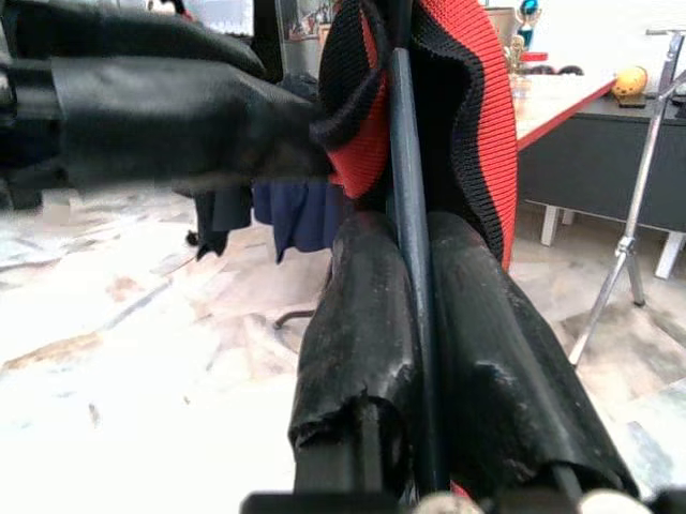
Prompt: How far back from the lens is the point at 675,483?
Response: 87.6 centimeters.

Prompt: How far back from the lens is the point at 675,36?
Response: 91.8 centimeters.

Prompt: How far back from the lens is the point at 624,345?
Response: 121.4 centimeters.

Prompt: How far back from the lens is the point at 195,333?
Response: 137.2 centimeters.

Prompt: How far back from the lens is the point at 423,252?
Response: 7.1 centimeters.

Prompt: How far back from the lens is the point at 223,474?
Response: 94.2 centimeters.

